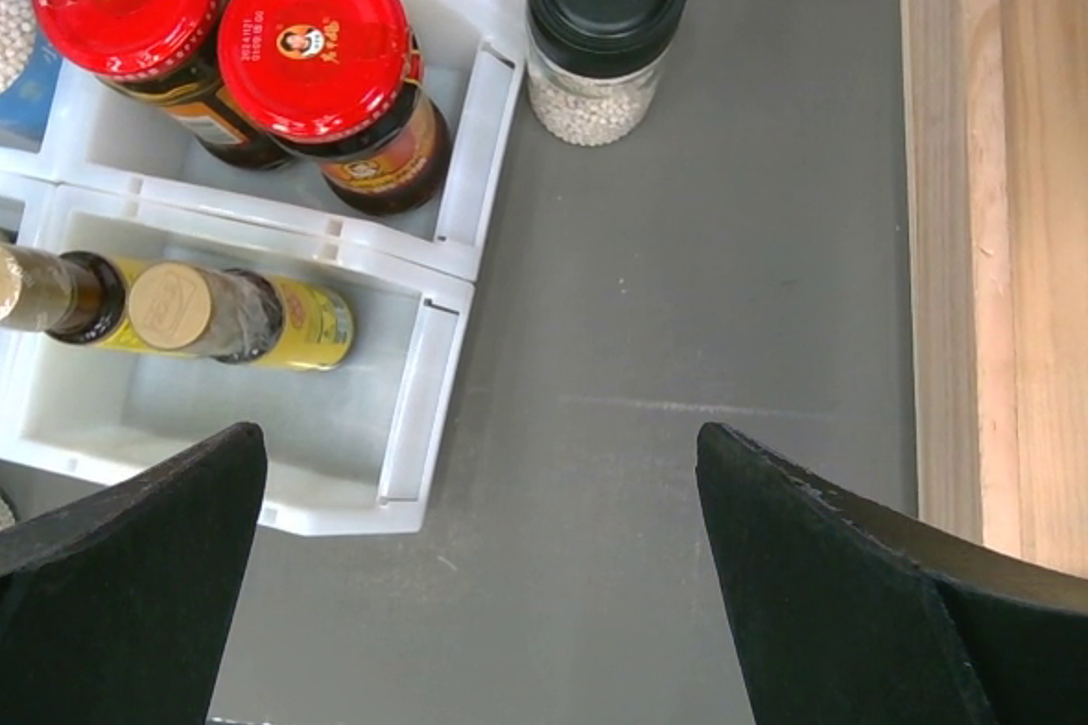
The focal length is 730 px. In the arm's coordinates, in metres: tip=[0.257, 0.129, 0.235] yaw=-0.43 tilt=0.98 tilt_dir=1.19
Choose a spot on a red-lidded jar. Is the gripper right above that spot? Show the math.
Red-lidded jar: at (319, 56)
Going straight down, the gripper lands at: (516, 424)
Error right in the image: about -0.061 m
Error up in the image: about 0.124 m
Image right, in the arm's axes = (cos(yaw), sin(yaw)) = (cos(-0.43), sin(-0.43)) = (0.909, -0.417)
Image up, in the arm's axes = (-sin(yaw), cos(yaw)) = (0.417, 0.909)
Move = error right * image right + error up * image up = -0.061 * (0.909, -0.417) + 0.124 * (0.417, 0.909) = (-0.004, 0.138) m
Goal = tip + move = (0.257, 0.129) + (-0.004, 0.138) = (0.253, 0.267) m
Length of the move = sqrt((-0.004)^2 + 0.138^2) = 0.138 m
Lined up (within 0.02 m)? 0.138 >= 0.02, so no
